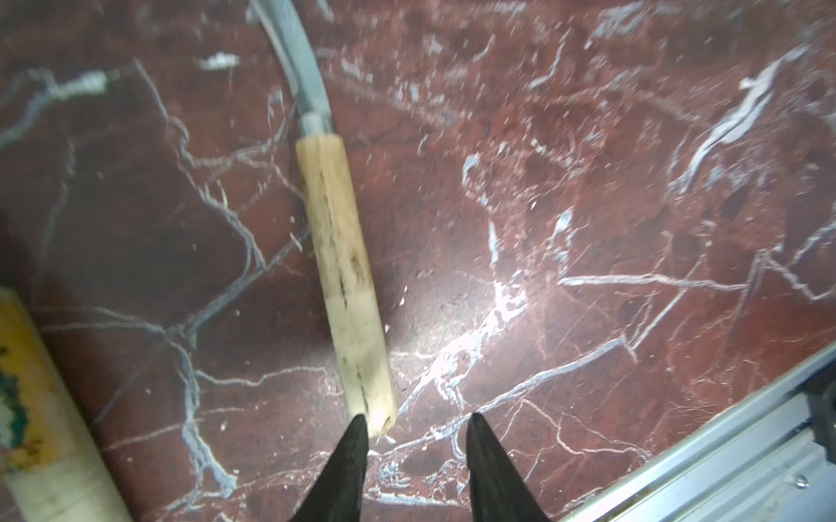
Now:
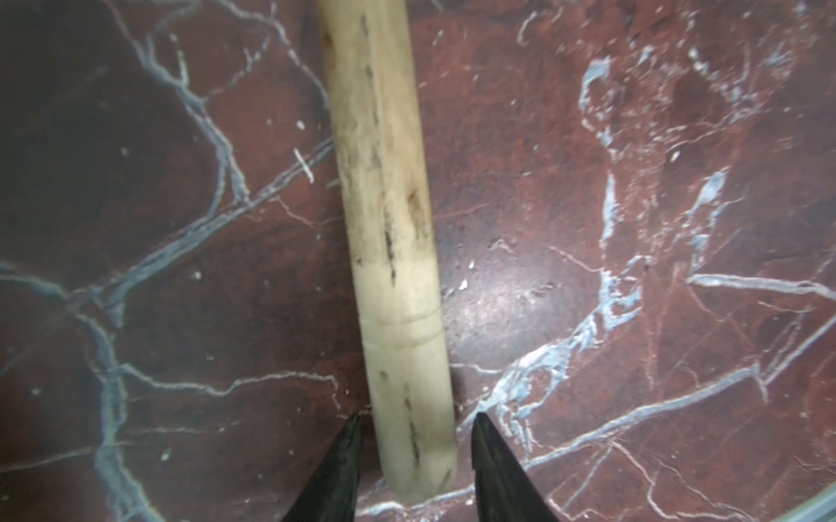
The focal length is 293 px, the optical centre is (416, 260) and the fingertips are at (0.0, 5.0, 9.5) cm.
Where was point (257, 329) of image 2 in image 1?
[275, 342]
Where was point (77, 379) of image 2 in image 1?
[171, 381]
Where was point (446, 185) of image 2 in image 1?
[384, 242]
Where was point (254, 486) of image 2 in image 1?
[279, 444]
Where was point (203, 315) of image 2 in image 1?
[242, 336]
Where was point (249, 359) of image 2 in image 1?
[271, 361]
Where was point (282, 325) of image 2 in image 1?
[289, 338]
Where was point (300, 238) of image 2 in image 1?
[297, 284]
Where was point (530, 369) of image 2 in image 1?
[454, 352]
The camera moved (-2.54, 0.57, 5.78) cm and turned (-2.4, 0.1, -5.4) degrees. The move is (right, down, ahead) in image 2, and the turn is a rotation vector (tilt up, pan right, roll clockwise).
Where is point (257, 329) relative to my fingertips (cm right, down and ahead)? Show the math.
Same point in image 1: (275, 342)
Lens distortion: small, but non-square pixels can throw off triangulation
Depth: about 8.8 cm
Right of the camera = (x - centre x) * depth / focal length = (257 - 416) * 8.8 / 293 = -4.8 cm
Down from the camera = (y - centre y) * depth / focal length = (329 - 260) * 8.8 / 293 = 2.1 cm
From the fingertips = (right, down, depth) - fingertips = (-4.8, 2.1, 8.8) - (0.0, 5.0, 9.5) = (-4.8, -2.9, -0.7) cm
Would the fingertips close on that exact spot? no
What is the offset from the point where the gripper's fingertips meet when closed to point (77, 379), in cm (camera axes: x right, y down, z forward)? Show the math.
Same point in image 1: (171, 381)
Lens distortion: small
Without the rotation = (171, 381) rotated by (2.4, -0.1, 5.4) degrees = (164, 344)
Parallax in x = 164 - 77 = 87 px
Pixels from centre = 164 - 416 = -252 px
Depth = (focal length * move right - pixels from centre * move ahead) / parallax = (293 * (-2.54) - (-252) * 5.78) / 87 = (-744.22 - (-1456.56)) / 87 = 712.34 / 87 = 8.2 cm
Right of the camera: about -9.6 cm
Down from the camera: about 3.1 cm
From the fingertips = (right, down, depth) - fingertips = (-9.6, 3.1, 8.2) - (0.0, 5.0, 9.5) = (-9.6, -1.9, -1.3) cm
Would the fingertips close on that exact spot? no
